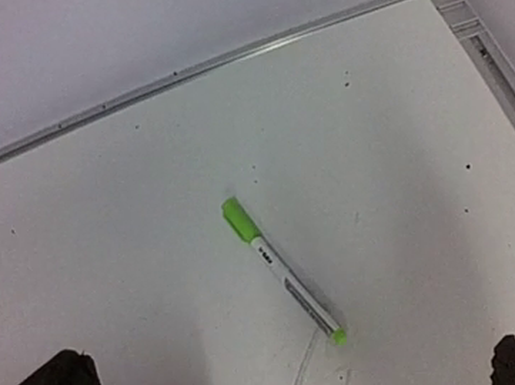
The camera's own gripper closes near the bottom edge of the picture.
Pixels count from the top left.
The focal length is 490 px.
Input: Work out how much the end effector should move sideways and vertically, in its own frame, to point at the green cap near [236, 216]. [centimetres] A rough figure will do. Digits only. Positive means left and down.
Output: [+4, +13]
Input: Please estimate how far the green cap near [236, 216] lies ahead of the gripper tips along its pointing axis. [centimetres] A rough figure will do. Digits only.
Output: 24
